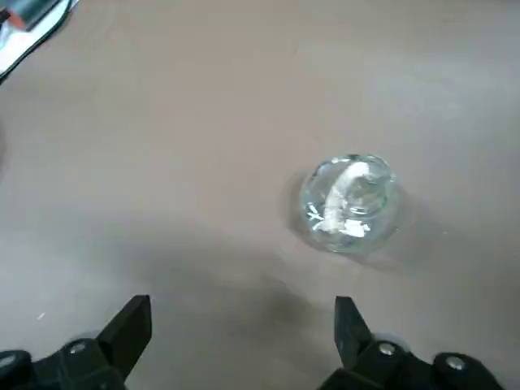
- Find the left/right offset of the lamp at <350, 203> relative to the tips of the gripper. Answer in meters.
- right: 0.067 m
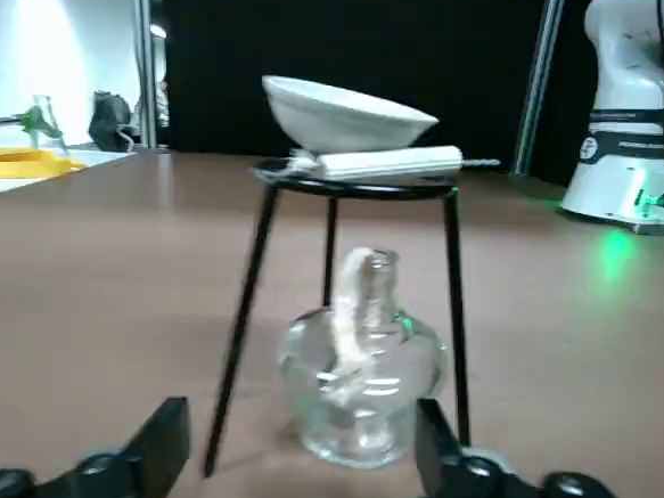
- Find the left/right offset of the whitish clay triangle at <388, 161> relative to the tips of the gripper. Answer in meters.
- right: 0.029 m
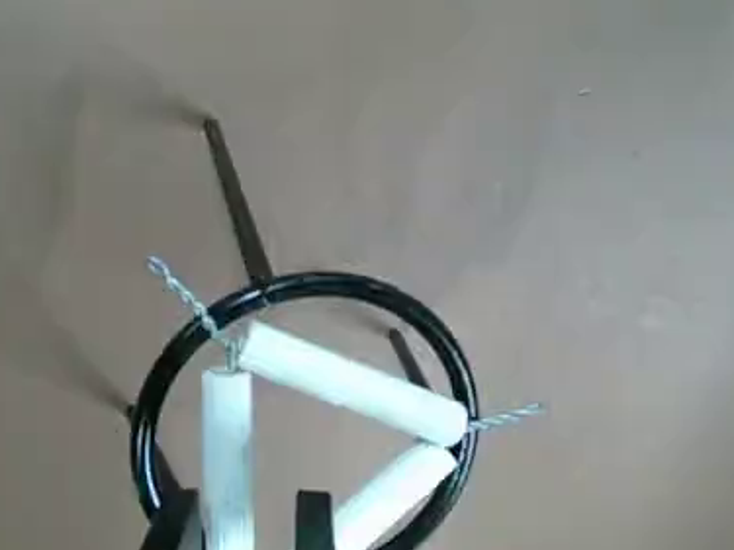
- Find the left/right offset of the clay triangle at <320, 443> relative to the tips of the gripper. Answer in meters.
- right: 0.018 m
